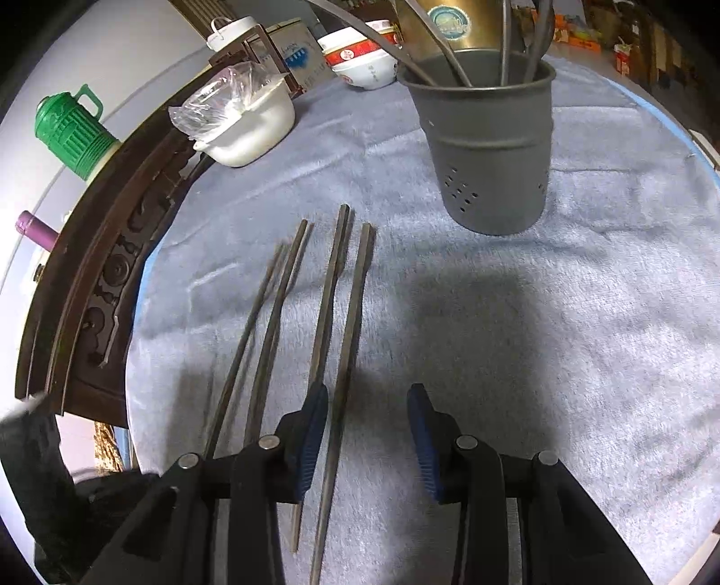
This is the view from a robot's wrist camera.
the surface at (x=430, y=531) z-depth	108 mm
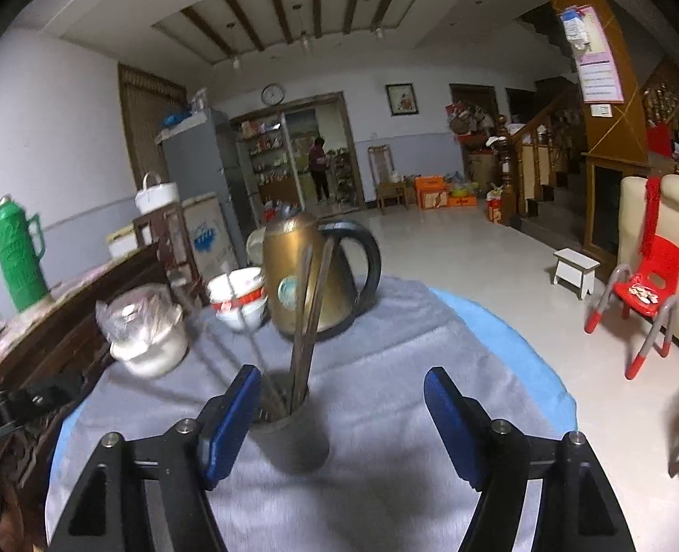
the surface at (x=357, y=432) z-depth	298 mm
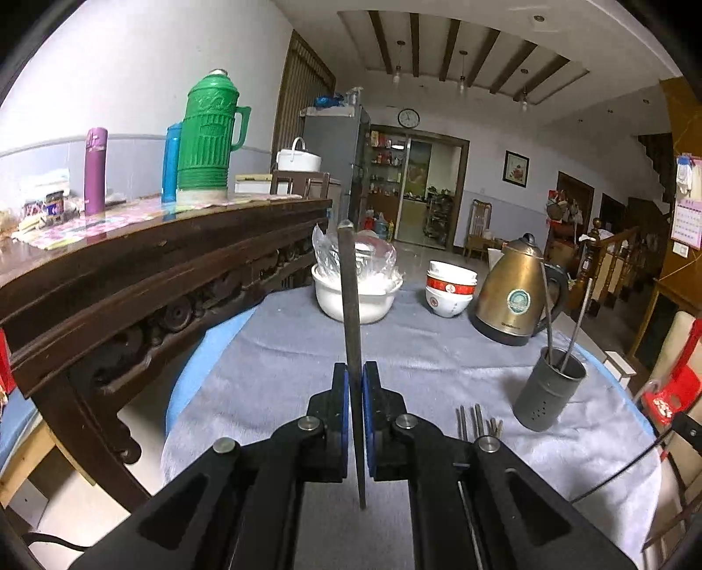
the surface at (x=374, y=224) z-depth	4164 mm
